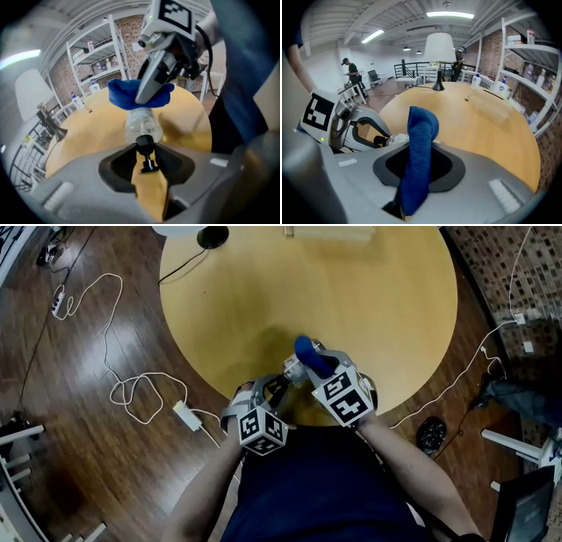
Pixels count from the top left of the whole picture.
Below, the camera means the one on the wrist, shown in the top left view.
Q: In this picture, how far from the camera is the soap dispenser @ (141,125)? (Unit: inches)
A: 4.5 in
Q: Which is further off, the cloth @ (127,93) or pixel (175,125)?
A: pixel (175,125)
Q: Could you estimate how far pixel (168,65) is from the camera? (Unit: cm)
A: 8.1 cm
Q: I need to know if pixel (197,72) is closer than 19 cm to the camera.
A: yes
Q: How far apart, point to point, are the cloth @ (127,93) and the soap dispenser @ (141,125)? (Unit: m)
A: 0.061 m
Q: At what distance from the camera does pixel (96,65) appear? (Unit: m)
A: 1.245 m
